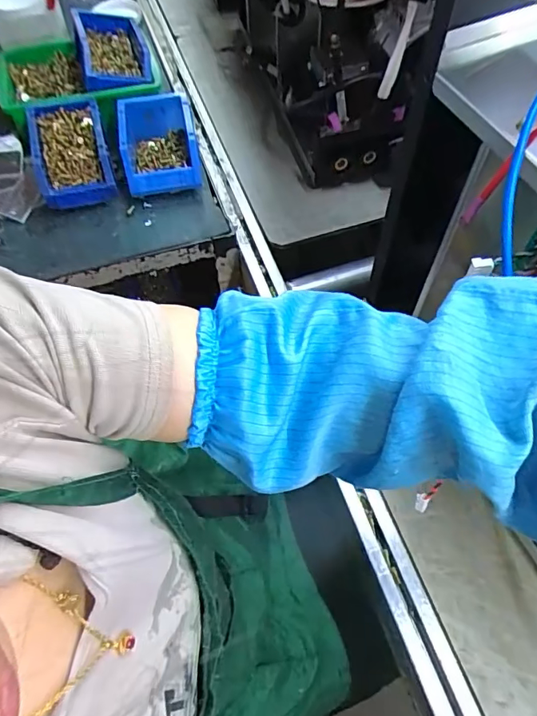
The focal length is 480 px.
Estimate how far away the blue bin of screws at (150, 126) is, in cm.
72.9
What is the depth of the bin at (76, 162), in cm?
71.0
